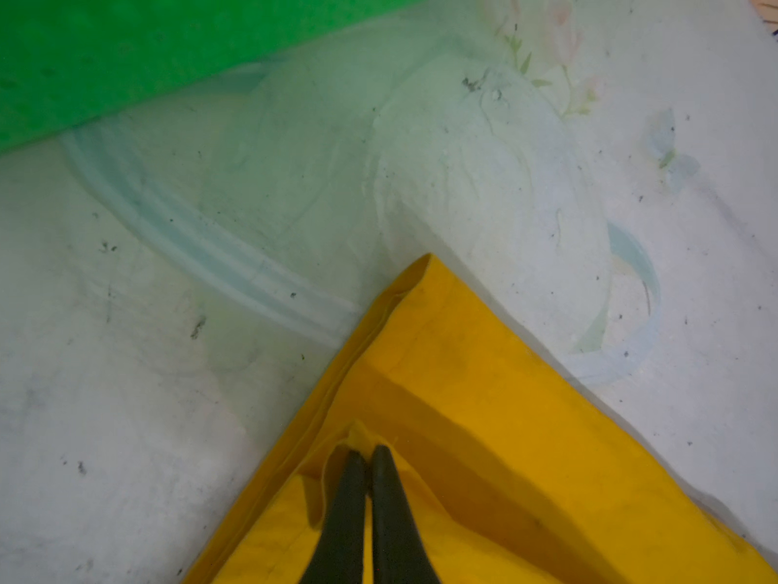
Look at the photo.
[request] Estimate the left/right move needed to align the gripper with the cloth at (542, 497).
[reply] right 3.1 inches
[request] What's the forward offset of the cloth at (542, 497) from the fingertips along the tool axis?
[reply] 1.1 inches
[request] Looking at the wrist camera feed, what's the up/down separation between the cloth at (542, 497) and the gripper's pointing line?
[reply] down 2.3 inches
